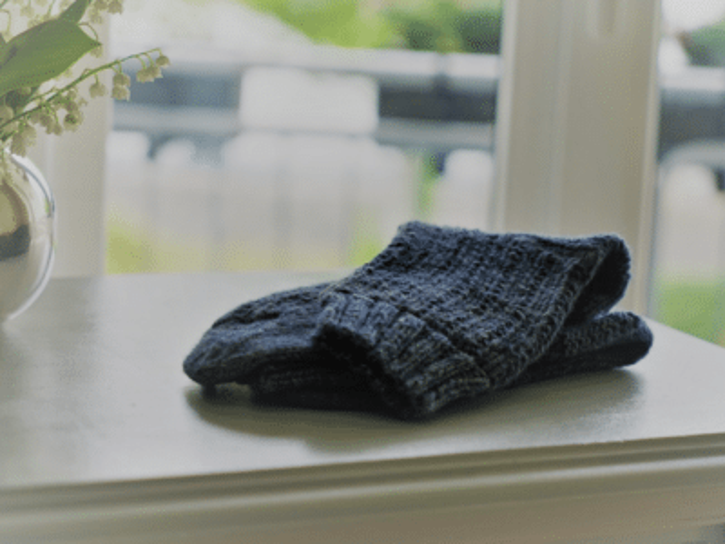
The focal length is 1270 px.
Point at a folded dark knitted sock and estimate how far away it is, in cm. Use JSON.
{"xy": [332, 385], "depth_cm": 59.8}
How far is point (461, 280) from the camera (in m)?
0.664
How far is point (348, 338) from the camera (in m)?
0.587
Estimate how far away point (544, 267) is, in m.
0.664
